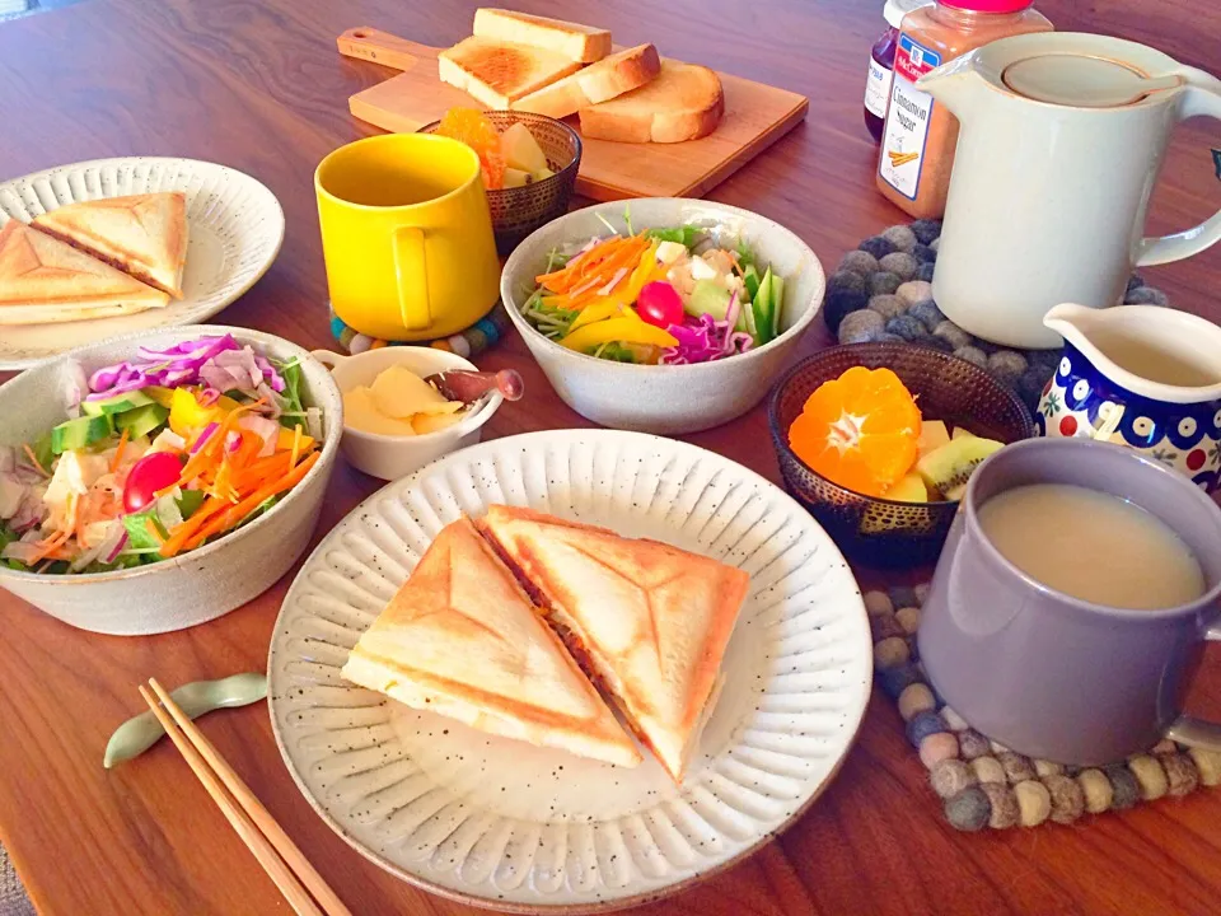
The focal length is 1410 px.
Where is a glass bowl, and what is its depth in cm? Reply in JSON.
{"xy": [936, 402], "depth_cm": 64.2}
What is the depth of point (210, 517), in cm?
58.5
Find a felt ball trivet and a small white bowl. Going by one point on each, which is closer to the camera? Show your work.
Felt ball trivet: pixel (915, 317), depth ≈ 70.1 cm
Small white bowl: pixel (668, 383), depth ≈ 63.5 cm
Compare the depths: 63.5 < 70.1
Closer to the camera: small white bowl
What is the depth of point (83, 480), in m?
0.600
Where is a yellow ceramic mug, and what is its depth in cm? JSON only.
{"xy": [406, 235], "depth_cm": 66.4}
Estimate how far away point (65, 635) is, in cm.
59.9
